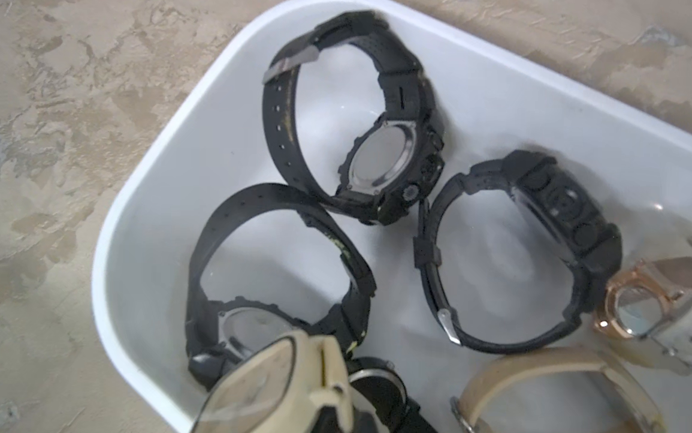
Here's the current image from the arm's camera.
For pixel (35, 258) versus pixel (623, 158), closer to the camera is pixel (623, 158).
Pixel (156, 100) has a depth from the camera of 253 millimeters.
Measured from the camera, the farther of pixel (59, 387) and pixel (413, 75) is pixel (59, 387).
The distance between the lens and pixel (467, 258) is 197 millimeters.
